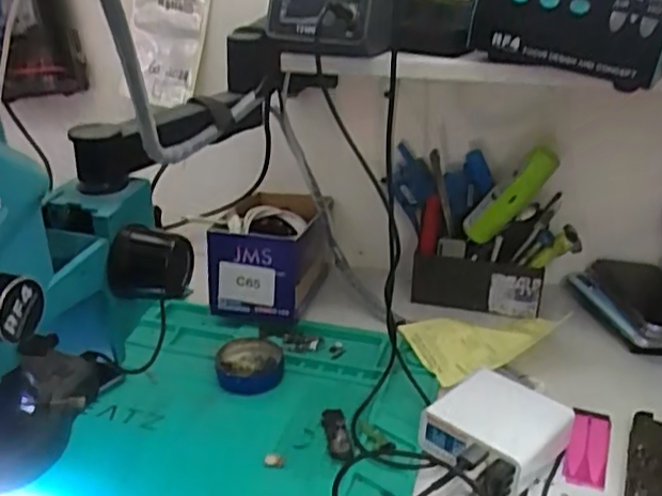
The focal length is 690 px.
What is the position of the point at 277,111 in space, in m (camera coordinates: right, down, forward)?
(-0.054, -0.135, 0.691)

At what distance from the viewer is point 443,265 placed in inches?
30.30

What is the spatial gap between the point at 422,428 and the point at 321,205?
291 millimetres

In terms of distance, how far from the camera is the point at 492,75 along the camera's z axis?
0.604 meters

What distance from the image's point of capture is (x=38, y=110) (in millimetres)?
899

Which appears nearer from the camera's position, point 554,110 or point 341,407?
point 341,407

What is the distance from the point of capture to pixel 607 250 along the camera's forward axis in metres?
0.860

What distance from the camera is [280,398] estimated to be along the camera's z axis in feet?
2.022

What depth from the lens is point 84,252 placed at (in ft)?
1.550

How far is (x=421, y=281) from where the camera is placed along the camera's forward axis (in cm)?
77.7

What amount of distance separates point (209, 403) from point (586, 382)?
34.1 centimetres

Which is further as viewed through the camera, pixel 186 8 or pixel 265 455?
pixel 186 8

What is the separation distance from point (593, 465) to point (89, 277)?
1.337 ft

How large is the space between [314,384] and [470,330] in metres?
0.172

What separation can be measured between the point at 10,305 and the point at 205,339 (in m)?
0.393

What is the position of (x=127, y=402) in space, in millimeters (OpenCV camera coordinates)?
(-178, 135, 608)

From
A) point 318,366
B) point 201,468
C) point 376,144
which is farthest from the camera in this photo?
point 376,144

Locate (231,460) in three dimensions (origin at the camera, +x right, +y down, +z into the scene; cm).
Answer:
(-7.7, 16.4, 53.9)

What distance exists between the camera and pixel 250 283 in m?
0.711

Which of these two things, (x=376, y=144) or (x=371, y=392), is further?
(x=376, y=144)

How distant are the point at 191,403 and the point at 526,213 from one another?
0.392 meters

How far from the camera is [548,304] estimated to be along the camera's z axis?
839 millimetres

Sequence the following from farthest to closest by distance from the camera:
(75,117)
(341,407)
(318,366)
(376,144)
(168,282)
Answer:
(75,117)
(376,144)
(318,366)
(341,407)
(168,282)
